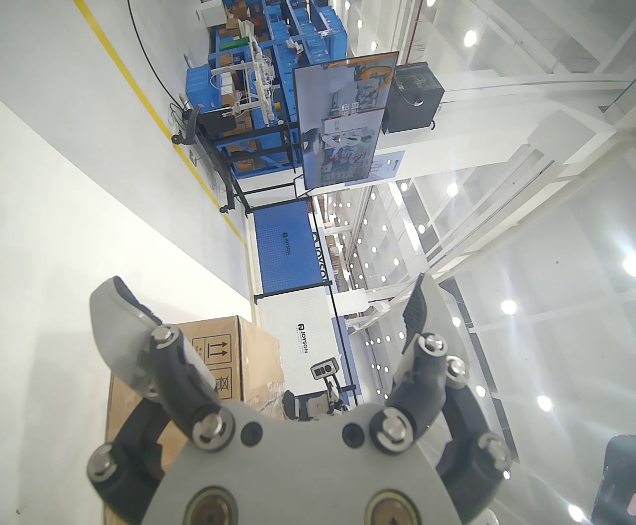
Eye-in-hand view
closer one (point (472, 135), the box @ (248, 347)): The box @ (248, 347).
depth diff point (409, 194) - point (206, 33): 2.2 m.
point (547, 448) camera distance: 3.7 m.
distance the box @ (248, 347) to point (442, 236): 5.8 m.
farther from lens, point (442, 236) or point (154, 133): Point (442, 236).
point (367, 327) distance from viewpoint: 7.3 m.
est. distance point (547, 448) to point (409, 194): 5.6 m.
